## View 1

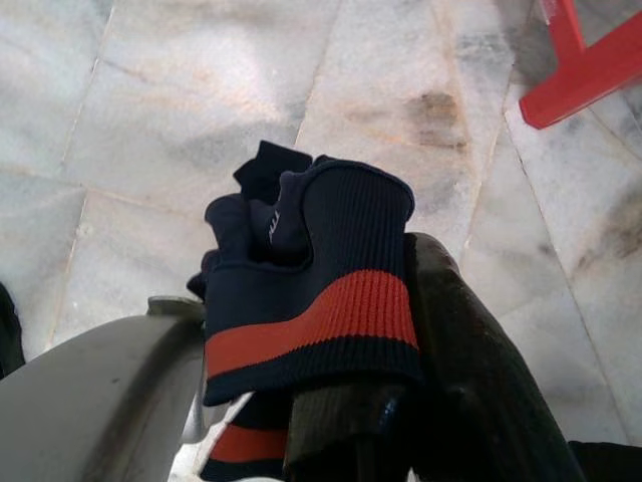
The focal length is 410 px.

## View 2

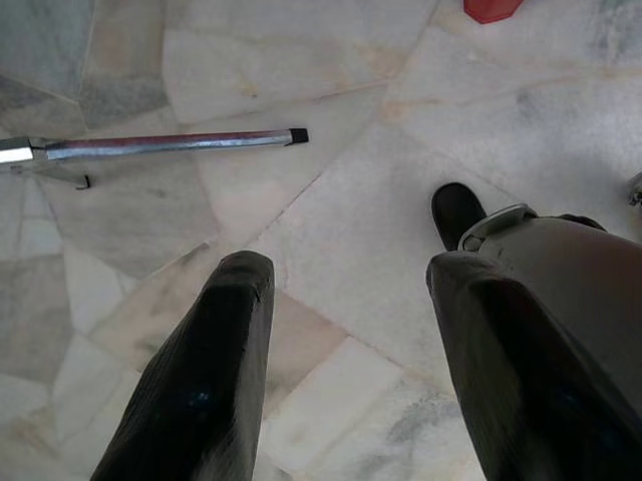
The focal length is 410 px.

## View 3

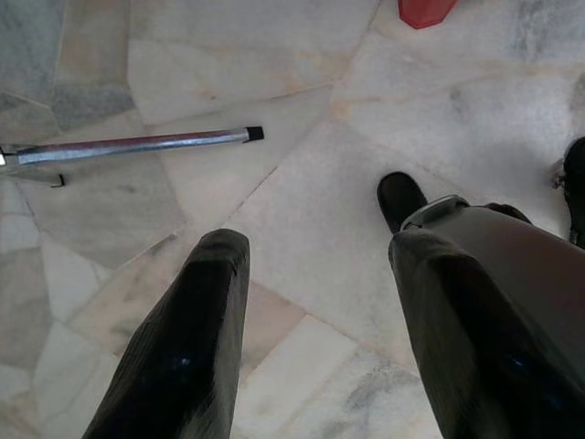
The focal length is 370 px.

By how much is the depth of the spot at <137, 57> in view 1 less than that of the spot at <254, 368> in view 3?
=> 12.0 cm.
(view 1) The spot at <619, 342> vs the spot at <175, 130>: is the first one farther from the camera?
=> Yes.
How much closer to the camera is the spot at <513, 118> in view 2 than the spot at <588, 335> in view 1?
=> 11.3 cm.
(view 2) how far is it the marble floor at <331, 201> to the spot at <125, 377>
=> 53.1 cm.
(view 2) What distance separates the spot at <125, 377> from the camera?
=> 78.6 cm.
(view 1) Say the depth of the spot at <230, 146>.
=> 60.3 cm.
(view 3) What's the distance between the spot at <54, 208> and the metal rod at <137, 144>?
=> 35.7 cm.
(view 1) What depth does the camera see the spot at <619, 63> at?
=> 51.7 cm.
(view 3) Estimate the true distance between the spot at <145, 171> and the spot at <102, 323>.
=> 32.8 cm.
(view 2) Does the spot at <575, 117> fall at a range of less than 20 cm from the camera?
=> No.
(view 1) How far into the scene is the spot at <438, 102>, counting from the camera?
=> 64.4 cm.
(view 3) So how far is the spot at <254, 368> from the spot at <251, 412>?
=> 10.0 cm.
